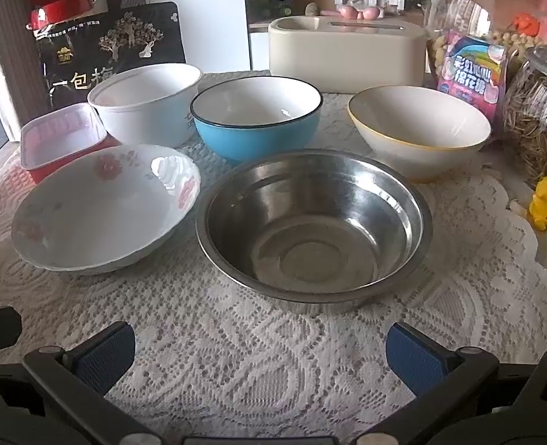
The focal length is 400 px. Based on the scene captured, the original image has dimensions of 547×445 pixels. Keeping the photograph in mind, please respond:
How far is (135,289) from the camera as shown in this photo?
1.030ft

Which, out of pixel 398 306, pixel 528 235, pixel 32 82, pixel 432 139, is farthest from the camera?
pixel 32 82

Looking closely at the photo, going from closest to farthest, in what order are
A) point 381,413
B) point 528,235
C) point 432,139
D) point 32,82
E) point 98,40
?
point 381,413 → point 528,235 → point 432,139 → point 98,40 → point 32,82

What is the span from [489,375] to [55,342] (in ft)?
0.979

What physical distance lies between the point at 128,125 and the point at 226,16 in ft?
4.674

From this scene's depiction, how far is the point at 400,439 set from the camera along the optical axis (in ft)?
0.185

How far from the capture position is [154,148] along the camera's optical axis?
16.15 inches

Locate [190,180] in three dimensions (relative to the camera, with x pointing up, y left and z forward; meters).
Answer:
(0.039, 0.078, 0.370)

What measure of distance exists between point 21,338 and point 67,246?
104mm

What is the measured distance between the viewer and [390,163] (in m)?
0.388

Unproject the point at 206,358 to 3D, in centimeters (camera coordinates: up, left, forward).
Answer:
(-9.3, 4.5, 26.3)

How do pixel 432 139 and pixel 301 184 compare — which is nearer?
pixel 301 184

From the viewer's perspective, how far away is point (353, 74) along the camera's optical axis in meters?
0.568

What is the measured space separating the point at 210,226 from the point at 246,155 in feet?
0.399

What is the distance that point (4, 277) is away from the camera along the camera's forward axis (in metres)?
0.323

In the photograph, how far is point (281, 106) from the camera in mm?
459

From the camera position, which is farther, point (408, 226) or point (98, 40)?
point (98, 40)

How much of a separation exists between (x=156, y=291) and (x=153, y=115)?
0.705 ft

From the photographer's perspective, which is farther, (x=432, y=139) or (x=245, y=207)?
(x=432, y=139)

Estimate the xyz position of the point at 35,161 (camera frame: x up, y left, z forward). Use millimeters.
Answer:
(86, 329, 485)

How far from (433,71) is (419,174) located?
0.290 meters

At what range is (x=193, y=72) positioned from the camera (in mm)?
492

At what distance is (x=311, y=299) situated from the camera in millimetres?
235
